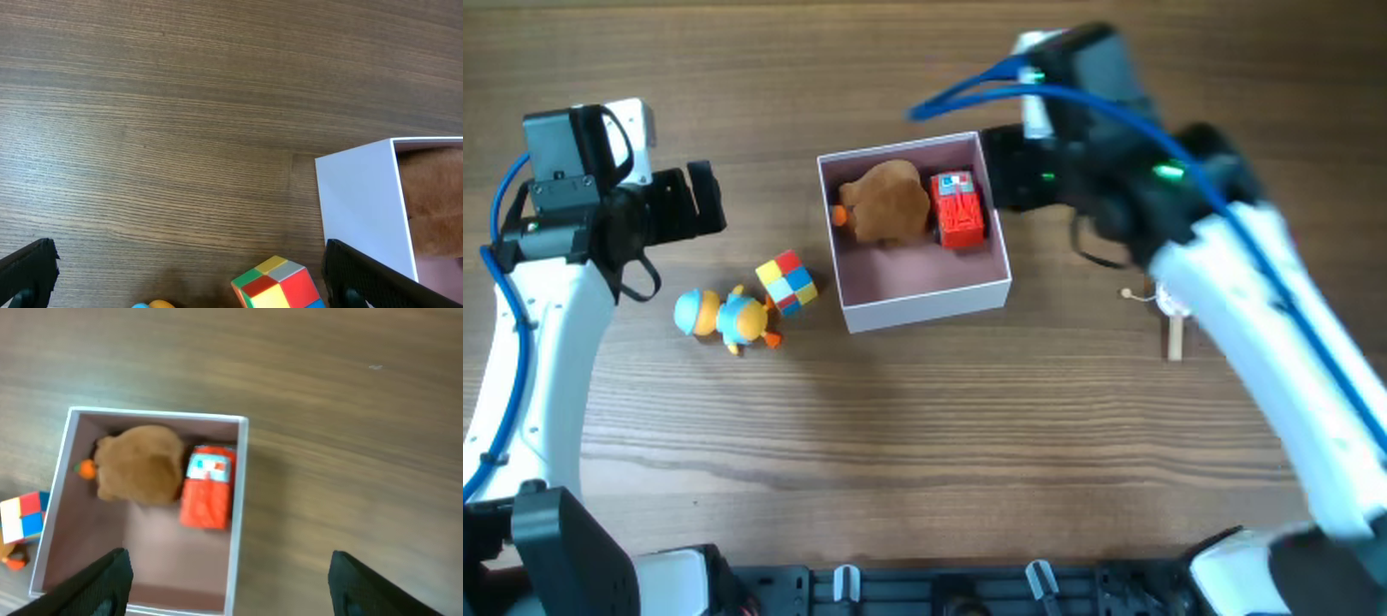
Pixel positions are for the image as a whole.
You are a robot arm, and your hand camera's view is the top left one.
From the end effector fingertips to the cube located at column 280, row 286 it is 14.1 centimeters.
